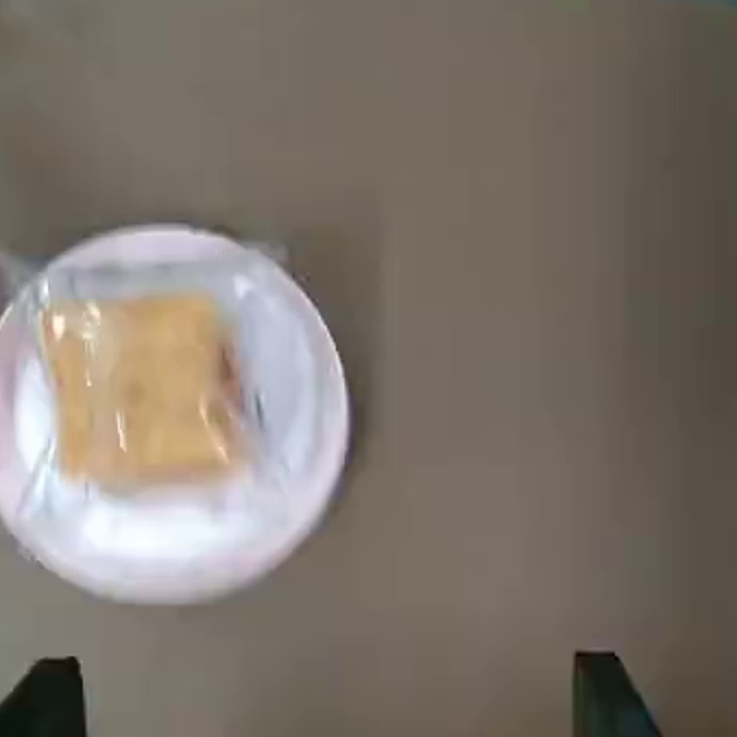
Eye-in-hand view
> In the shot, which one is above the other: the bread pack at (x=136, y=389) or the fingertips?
the bread pack at (x=136, y=389)
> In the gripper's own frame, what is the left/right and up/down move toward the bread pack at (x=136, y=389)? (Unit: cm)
left by 9.4; up by 2.1
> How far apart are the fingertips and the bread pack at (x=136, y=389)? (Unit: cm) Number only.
21.9
